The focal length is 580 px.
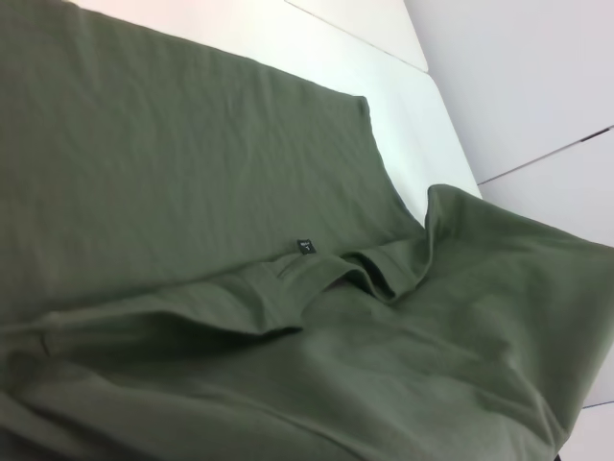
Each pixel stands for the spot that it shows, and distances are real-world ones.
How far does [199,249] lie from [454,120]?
710 mm

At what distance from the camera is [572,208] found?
892 millimetres

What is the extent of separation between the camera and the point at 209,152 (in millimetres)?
416

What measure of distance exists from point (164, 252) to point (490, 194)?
723 mm

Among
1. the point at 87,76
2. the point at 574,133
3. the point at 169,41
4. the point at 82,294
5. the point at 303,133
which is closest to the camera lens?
the point at 82,294

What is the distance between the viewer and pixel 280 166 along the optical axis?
486 millimetres

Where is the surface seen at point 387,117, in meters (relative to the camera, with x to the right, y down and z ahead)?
(0.109, -0.147, 0.739)

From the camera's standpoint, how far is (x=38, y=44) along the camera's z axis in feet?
1.09

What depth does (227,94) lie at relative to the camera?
0.46 metres

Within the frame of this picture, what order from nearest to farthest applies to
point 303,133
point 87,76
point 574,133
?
point 87,76, point 303,133, point 574,133

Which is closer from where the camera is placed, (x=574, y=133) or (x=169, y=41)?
(x=169, y=41)

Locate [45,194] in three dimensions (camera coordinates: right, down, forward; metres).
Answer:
(-0.129, -0.020, 0.298)

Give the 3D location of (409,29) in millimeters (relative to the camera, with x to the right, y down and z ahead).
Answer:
(176, -332, 954)

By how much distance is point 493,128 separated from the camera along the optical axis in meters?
0.94

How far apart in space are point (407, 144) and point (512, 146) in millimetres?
261

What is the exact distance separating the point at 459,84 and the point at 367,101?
1.191ft

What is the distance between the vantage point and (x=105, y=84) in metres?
0.36

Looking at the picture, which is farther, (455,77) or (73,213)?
(455,77)

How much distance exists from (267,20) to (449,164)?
0.41 metres

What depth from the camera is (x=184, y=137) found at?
40.0 cm

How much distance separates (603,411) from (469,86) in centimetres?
55.3

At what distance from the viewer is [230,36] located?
50.3 cm
